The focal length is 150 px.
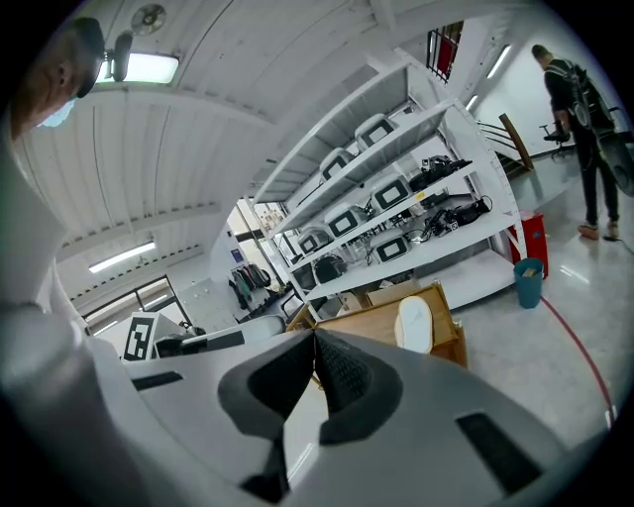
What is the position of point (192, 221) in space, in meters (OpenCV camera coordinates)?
(-2.538, -0.751, 2.562)

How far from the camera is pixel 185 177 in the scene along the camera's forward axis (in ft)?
5.21

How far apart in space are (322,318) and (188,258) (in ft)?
12.66

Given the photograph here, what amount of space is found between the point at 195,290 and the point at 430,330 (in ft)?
13.92

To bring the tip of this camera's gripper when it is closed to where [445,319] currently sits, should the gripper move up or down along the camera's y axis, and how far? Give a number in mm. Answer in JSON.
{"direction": "down", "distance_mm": 136}

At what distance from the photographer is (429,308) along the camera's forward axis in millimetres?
430

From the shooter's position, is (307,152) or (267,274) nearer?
(307,152)

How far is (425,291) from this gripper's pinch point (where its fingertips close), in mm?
626

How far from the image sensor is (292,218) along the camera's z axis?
1.33 metres

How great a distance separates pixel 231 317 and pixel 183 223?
2.49 meters

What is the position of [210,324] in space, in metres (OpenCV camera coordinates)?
(-2.496, 1.591, 2.983)

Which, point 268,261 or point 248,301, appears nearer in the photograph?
point 248,301

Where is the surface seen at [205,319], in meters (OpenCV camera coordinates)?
(-2.603, 1.467, 2.954)

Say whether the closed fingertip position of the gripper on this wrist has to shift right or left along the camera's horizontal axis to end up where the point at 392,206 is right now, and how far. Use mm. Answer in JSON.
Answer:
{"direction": "right", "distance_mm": 605}

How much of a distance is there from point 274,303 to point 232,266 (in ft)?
5.69

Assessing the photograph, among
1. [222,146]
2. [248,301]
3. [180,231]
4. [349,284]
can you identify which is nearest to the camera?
[349,284]

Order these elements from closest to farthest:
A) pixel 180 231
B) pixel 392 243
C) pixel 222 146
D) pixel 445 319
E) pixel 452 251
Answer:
pixel 445 319
pixel 452 251
pixel 392 243
pixel 222 146
pixel 180 231

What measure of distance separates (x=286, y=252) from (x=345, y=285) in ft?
18.52

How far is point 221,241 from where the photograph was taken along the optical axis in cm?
433.5

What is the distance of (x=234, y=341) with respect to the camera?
116mm

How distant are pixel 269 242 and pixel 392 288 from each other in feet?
4.21

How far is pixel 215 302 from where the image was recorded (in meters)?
3.28

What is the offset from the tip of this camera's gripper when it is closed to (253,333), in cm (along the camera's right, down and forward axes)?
(-5.0, 1.6, 1.7)

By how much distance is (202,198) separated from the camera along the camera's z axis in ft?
7.29

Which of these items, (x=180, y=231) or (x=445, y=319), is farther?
(x=180, y=231)

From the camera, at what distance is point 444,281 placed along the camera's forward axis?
3.820 feet

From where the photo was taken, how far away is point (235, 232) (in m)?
5.01
